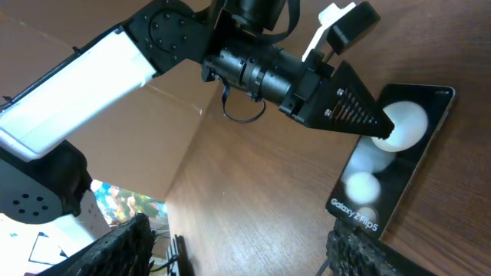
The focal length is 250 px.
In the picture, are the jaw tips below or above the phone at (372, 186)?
below
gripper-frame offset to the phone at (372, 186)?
0.135 m right, 0.085 m down and 0.145 m forward
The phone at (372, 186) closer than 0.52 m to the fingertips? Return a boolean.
true
